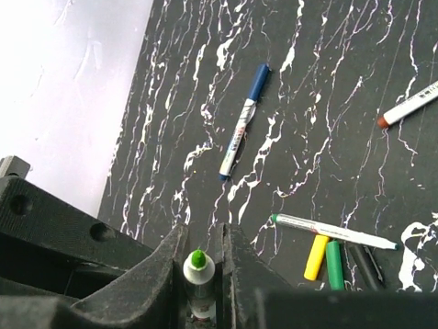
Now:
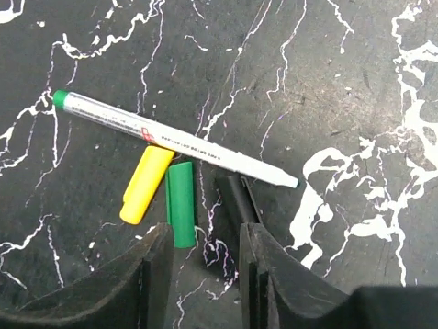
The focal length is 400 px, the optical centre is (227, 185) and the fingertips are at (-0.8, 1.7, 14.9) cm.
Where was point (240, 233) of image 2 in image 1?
[368, 282]
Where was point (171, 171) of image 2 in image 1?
[326, 247]
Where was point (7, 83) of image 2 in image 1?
[255, 214]
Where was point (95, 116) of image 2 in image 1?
[290, 223]
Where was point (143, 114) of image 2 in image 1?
[314, 219]
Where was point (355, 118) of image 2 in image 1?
[427, 201]
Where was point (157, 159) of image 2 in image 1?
[320, 242]
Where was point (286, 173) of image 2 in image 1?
[389, 241]
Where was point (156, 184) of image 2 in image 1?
[321, 256]
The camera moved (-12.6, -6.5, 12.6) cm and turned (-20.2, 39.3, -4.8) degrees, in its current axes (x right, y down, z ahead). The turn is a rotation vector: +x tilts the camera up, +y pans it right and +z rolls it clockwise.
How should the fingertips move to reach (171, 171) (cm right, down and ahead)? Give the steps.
In image 1: (326, 247)
Lens distortion: small
Without the rotation = (326, 247) rotated by (20.2, -39.3, 4.8) degrees = (34, 94)
Shift in x = 34 − 171 = -137 px
Pixels from centre = 34 − 227 = -193 px
Depth = (focal length × move right − pixels from centre × move ahead) / shift = (400 × (-12.6) − (-193) × 12.6) / (-137) = (-5040 − (-2431.8)) / (-137) = -2608.2 / (-137) = 19.0 cm
Right of the camera = (x − centre x) × depth / focal length = (171 − 227) × 19.0 / 400 = -2.7 cm
Down from the camera = (y − centre y) × depth / focal length = (171 − 185) × 19.0 / 400 = -0.7 cm
Offset = (right, down, depth) − fingertips = (-2.7, -0.7, 19.0) − (-0.8, 1.7, 14.9) = (-1.9, -2.4, 4.1) cm
Between the fingers? no
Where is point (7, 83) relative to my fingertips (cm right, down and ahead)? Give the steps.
In image 1: (255, 214)
Lens distortion: small
Without the rotation = (255, 214) rotated by (20.2, -39.3, 4.8) degrees = (-62, 42)
Shift in x = -62 − 7 = -69 px
Pixels from centre = -62 − 227 = -289 px
Depth = (focal length × move right − pixels from centre × move ahead) / shift = (400 × (-12.6) − (-289) × 12.6) / (-69) = (-5040 − (-3641.4)) / (-69) = -1398.6 / (-69) = 20.3 cm
Right of the camera = (x − centre x) × depth / focal length = (7 − 227) × 20.3 / 400 = -11.2 cm
Down from the camera = (y − centre y) × depth / focal length = (83 − 185) × 20.3 / 400 = -5.2 cm
Offset = (right, down, depth) − fingertips = (-11.2, -5.2, 20.3) − (-0.8, 1.7, 14.9) = (-10.4, -6.9, 5.4) cm
Between the fingers? no
